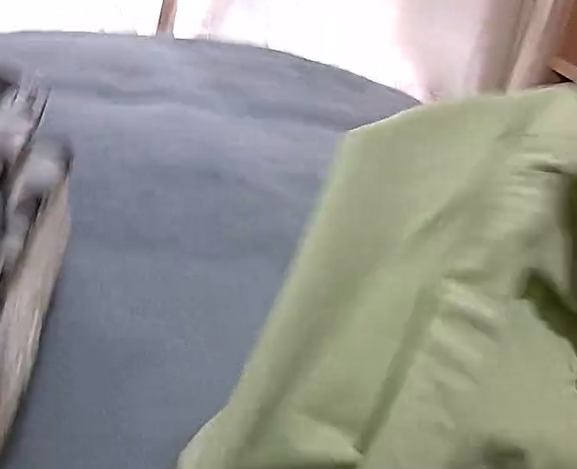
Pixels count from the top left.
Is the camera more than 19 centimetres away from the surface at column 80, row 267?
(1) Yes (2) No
(1)
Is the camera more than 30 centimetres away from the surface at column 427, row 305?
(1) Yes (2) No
(2)
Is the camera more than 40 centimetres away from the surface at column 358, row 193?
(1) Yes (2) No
(2)
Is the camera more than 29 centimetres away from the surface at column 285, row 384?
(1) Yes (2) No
(2)
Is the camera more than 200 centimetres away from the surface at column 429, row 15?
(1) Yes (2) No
(2)
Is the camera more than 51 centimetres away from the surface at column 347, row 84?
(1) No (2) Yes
(2)
